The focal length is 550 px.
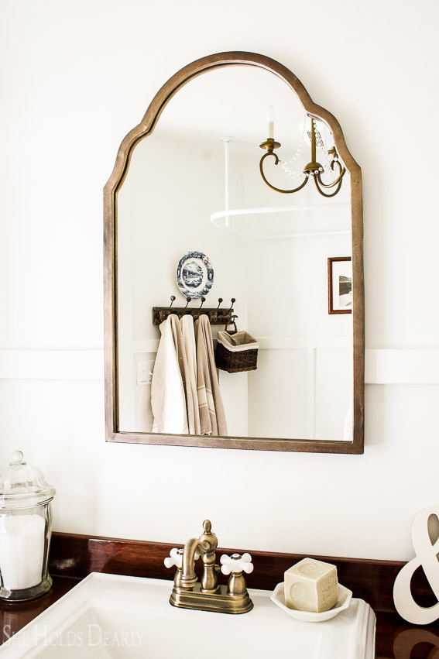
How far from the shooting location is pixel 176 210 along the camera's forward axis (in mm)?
1285

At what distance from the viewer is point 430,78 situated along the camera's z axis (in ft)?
3.85

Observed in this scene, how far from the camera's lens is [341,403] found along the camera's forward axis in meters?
1.21

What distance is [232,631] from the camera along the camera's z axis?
109cm

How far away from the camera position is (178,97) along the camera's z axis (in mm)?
1304

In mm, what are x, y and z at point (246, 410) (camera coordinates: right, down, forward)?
(62, 185, 1256)

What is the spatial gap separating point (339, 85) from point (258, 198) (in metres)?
0.31

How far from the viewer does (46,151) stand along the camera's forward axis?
142 cm

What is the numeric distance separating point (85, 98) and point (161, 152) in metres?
0.27

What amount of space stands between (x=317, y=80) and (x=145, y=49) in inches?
16.9

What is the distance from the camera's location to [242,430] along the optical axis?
1.26 metres

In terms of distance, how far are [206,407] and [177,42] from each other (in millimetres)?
871

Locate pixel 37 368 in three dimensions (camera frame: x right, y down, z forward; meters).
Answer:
(-0.47, 0.10, 1.42)

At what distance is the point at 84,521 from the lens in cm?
140

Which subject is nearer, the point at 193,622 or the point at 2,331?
the point at 193,622

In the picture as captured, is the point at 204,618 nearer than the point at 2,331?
Yes

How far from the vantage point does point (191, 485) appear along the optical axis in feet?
4.32

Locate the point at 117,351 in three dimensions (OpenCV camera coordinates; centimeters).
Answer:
(-25, 5, 134)

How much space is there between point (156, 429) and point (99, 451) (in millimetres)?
176

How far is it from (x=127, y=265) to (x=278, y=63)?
1.88ft

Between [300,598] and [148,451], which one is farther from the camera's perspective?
[148,451]
